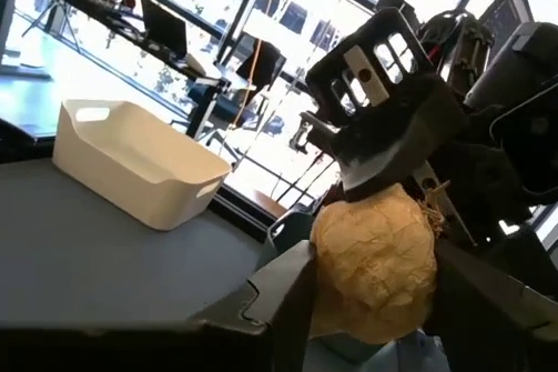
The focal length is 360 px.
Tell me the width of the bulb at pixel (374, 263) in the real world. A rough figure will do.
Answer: About 3 centimetres, judging by the image.
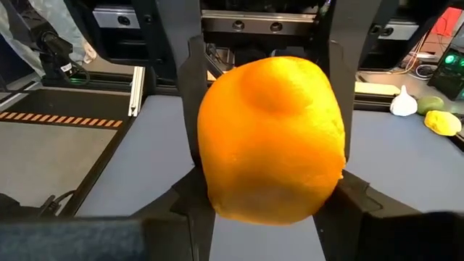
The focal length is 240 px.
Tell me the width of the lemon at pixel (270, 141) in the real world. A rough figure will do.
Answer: About 4 centimetres, judging by the image.
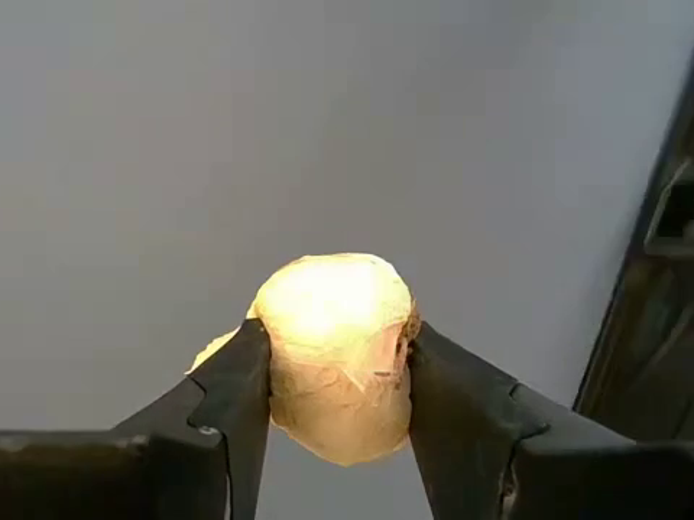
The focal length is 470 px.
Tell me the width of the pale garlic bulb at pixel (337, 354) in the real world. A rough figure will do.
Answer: About 3 centimetres, judging by the image.
